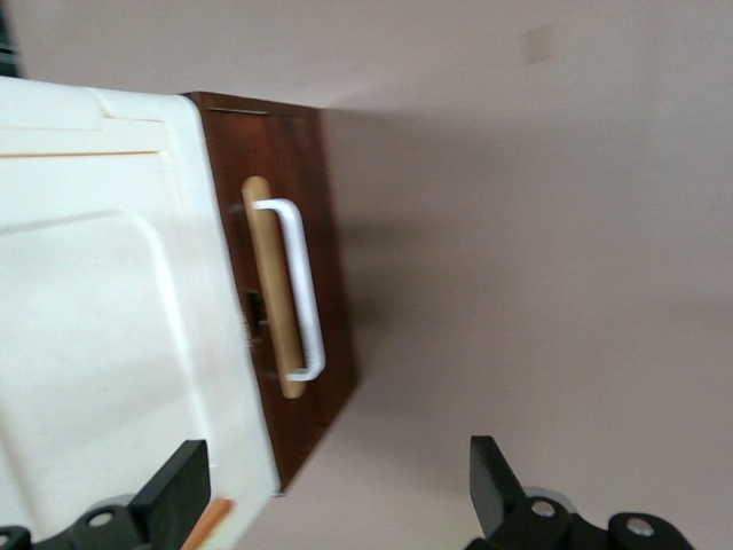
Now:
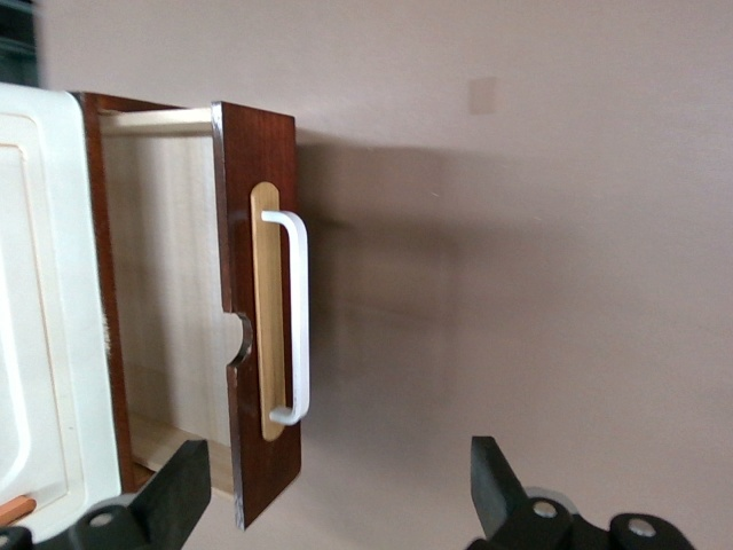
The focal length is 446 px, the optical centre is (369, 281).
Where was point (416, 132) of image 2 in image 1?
[475, 89]
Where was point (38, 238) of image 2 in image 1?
[187, 243]
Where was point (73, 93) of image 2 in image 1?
[185, 94]
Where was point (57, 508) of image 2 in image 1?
[242, 508]
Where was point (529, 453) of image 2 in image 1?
[625, 355]
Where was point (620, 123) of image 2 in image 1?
[670, 43]
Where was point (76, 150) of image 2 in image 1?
[199, 150]
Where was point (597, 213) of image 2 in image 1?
[659, 128]
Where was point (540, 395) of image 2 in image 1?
[628, 301]
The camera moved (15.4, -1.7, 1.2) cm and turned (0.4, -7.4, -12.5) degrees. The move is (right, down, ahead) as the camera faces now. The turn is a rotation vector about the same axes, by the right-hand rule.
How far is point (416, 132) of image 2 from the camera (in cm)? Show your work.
In image 1: (475, 89)
Lens distortion: small
Corrected for the turn = (475, 89) rotated by (-0.4, 7.4, 12.5) degrees = (579, 119)
Parallax in x = 579 − 416 = 163 px
Pixels from centre = 579 − 369 = 210 px
Depth = (focal length × move right − pixels from centre × move ahead) / parallax = (446 × 15.4 − 210 × 1.2) / 163 = (6868.4 − 252) / 163 = 6616.4 / 163 = 40.6 cm
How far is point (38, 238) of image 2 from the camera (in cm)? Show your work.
In image 1: (187, 243)
Lens distortion: small
Corrected for the turn = (187, 243) rotated by (-0.4, 7.4, 12.5) degrees = (262, 217)
Parallax in x = 262 − 38 = 224 px
Pixels from centre = 262 − 369 = -107 px
Depth = (focal length × move right − pixels from centre × move ahead) / parallax = (446 × 15.4 − (-107) × 1.2) / 224 = (6868.4 − (-128.4)) / 224 = 6996.8 / 224 = 31.2 cm
